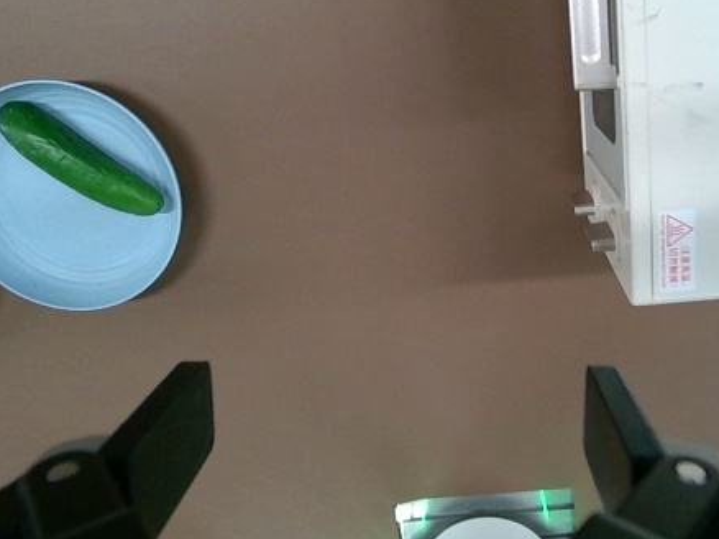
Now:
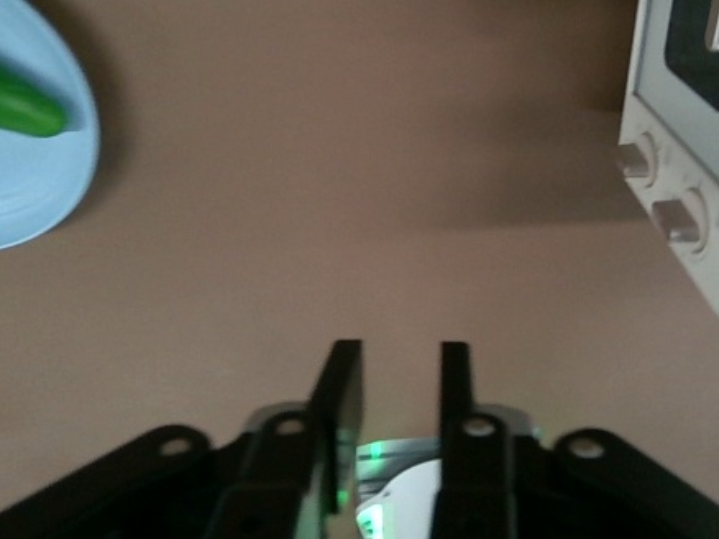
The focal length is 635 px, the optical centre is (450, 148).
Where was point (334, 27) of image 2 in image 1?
[350, 121]
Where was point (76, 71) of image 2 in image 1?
[170, 167]
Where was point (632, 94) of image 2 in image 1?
[586, 153]
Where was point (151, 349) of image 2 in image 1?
[222, 401]
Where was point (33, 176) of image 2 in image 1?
[138, 249]
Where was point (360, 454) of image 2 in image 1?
[408, 514]
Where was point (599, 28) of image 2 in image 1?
[558, 106]
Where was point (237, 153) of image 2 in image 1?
[284, 225]
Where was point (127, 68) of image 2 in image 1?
[204, 162]
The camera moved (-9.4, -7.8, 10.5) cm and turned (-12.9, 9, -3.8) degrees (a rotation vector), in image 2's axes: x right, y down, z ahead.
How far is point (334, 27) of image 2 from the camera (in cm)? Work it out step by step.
Same point in image 1: (350, 121)
Lens distortion: small
Corrected for the turn = (350, 121) rotated by (12.9, -9, 3.8) degrees = (245, -41)
Disparity in x = 245 - 334 = -89 px
Pixels from centre = 245 - 450 = -205 px
Depth = (focal length · move right - pixels from centre · move ahead) / disparity = (635 · (-9.4) - (-205) · 10.5) / (-89) = (-5969 - (-2152.5)) / (-89) = -3816.5 / (-89) = 42.9 cm
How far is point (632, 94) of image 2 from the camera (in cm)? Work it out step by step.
Same point in image 1: (586, 153)
Lens distortion: small
Corrected for the turn = (586, 153) rotated by (12.9, -9, 3.8) degrees = (490, 15)
Disparity in x = 490 - 632 = -142 px
Pixels from centre = 490 - 450 = 40 px
Depth = (focal length · move right - pixels from centre · move ahead) / disparity = (635 · (-9.4) - 40 · 10.5) / (-142) = (-5969 - 420) / (-142) = -6389 / (-142) = 45.0 cm
